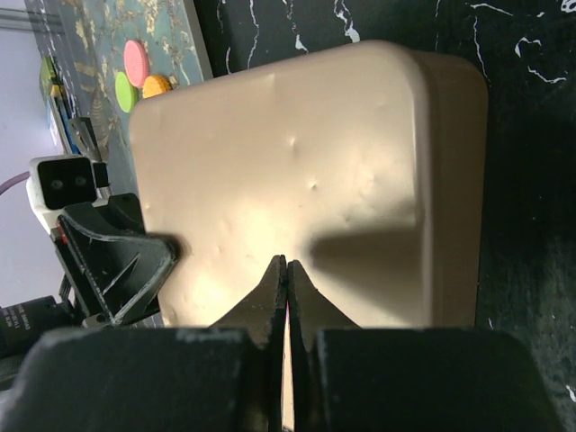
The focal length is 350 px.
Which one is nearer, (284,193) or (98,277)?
(284,193)

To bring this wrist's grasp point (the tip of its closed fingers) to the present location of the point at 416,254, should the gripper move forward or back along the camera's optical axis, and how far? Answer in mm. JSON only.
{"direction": "back", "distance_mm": 31}

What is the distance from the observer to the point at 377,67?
0.113 metres

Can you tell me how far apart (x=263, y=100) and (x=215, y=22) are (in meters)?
0.167

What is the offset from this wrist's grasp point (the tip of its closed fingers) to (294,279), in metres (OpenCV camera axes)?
(0.003, -0.001, -0.039)

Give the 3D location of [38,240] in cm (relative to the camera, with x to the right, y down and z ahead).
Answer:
(-53.1, 4.4, 73.1)

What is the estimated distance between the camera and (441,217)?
0.386ft

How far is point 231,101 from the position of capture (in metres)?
0.158

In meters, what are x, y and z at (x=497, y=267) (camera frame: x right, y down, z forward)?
(0.096, 0.022, 0.162)

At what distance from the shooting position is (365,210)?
0.415ft

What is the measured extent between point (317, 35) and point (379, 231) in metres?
0.139

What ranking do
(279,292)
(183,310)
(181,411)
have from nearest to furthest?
(181,411) → (279,292) → (183,310)

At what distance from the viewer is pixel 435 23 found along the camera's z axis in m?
0.157

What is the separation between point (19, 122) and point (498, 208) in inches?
35.09

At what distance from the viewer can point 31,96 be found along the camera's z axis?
0.740 metres

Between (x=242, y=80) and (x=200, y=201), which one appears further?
(x=200, y=201)

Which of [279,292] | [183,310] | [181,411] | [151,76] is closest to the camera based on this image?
[181,411]

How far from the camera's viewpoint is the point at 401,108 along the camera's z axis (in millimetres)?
111

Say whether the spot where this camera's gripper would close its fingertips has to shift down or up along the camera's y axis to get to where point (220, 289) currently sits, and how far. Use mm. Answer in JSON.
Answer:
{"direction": "down", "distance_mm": 20}

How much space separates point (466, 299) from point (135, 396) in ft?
0.474

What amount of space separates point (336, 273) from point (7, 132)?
848 mm

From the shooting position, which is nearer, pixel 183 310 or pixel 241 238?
pixel 241 238

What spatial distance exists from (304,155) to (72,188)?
0.246 m

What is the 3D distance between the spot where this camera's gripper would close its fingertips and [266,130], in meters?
0.058

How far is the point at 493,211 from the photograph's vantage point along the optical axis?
0.158m

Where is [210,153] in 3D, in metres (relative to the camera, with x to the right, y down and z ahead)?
(-0.041, -0.033, 0.176)

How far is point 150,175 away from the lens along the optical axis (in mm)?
213
